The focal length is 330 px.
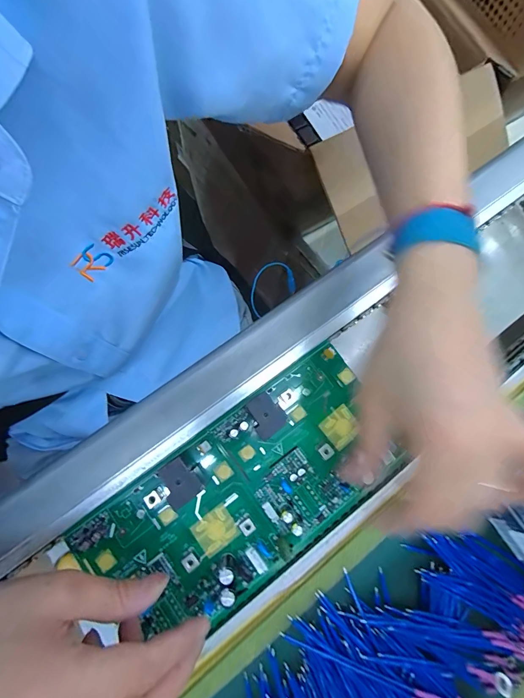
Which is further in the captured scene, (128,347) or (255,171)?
(255,171)

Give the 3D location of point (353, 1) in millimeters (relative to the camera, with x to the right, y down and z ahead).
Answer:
(53, -198, 185)

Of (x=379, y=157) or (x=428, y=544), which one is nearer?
(x=379, y=157)

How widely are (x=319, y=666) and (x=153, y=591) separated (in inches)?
5.14

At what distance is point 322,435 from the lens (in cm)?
27.3

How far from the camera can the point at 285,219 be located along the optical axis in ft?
1.69

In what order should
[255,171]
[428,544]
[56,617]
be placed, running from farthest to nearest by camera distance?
[255,171] > [428,544] > [56,617]

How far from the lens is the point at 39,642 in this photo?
0.502ft

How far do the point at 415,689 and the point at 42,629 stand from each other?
0.776 feet

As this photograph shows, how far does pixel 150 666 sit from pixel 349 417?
0.20 metres

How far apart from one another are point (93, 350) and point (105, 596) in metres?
0.16

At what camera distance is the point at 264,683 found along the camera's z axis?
0.22 meters

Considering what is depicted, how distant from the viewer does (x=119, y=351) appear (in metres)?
0.27

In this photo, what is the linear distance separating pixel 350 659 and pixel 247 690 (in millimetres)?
75

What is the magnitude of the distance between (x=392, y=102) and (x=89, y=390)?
1.164 feet

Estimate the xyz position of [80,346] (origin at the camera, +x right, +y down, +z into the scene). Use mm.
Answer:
(-131, -2, 239)

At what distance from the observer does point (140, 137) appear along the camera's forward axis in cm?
16.7

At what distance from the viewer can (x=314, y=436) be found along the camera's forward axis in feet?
0.90

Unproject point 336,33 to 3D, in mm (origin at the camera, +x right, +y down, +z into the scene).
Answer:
(44, -186, 192)

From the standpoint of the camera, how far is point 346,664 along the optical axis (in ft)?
0.70

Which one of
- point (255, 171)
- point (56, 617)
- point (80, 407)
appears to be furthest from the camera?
point (255, 171)

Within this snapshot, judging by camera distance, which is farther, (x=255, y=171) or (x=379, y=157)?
(x=255, y=171)

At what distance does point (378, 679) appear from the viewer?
0.709ft
